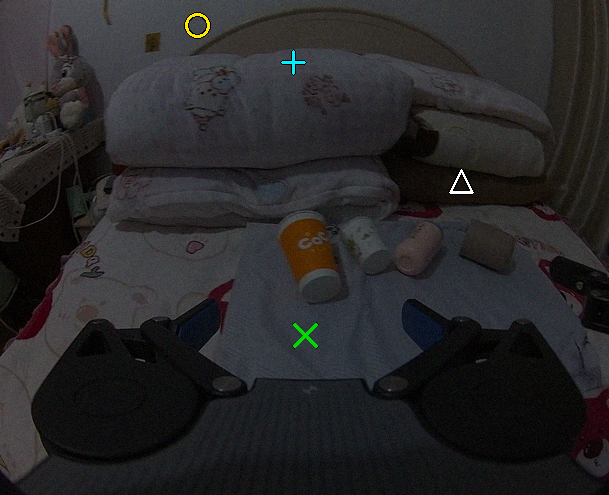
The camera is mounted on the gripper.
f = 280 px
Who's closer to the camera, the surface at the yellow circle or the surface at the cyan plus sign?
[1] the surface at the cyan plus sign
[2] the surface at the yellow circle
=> [1] the surface at the cyan plus sign
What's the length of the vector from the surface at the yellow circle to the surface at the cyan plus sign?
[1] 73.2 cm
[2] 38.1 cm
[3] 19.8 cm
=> [1] 73.2 cm
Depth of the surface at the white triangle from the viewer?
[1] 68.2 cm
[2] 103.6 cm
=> [1] 68.2 cm
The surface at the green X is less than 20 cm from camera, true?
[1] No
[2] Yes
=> [1] No
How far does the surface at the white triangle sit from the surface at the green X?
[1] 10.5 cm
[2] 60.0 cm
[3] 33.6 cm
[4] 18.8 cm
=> [2] 60.0 cm
